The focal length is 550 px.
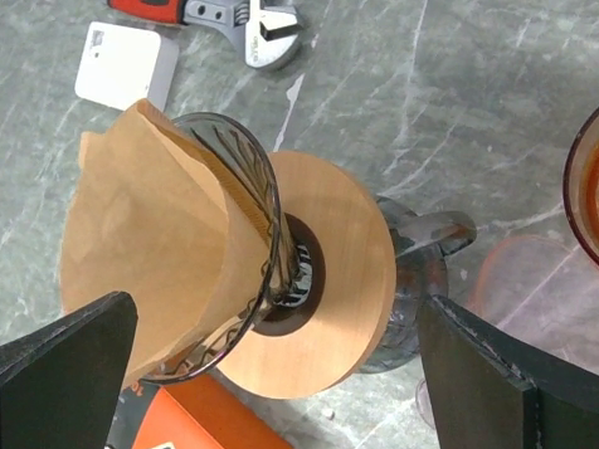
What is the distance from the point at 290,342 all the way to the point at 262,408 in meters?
0.160

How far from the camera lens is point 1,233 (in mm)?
611

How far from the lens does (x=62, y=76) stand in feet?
1.854

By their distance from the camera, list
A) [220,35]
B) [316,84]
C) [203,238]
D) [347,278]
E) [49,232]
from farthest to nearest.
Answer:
[49,232], [220,35], [316,84], [347,278], [203,238]

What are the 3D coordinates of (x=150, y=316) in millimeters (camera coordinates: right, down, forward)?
(-54, 33, 196)

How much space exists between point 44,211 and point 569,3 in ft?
1.654

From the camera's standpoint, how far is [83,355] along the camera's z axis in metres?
0.113

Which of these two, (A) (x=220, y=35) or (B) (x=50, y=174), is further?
(B) (x=50, y=174)

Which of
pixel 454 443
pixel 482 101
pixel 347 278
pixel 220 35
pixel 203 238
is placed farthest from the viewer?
pixel 220 35

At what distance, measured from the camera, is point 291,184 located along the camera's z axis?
0.869 feet

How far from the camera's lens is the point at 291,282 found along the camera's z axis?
25.5 centimetres

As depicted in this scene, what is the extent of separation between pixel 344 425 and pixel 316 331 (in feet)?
0.454

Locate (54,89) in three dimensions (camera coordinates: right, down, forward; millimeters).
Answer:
(-257, -141, 571)

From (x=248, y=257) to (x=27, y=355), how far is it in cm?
9.4

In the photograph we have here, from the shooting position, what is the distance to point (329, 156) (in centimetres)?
38.0

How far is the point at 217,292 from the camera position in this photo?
175mm

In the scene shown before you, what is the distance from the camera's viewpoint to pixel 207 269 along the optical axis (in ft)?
0.617

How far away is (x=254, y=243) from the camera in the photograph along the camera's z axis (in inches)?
7.30

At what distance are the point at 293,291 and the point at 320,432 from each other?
0.156 metres

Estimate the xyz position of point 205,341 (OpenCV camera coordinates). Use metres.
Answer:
(-0.032, 0.040, 0.186)

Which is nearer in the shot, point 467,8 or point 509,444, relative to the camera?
point 509,444

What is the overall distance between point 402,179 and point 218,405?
0.673 ft

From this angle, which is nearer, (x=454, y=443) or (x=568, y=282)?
(x=454, y=443)
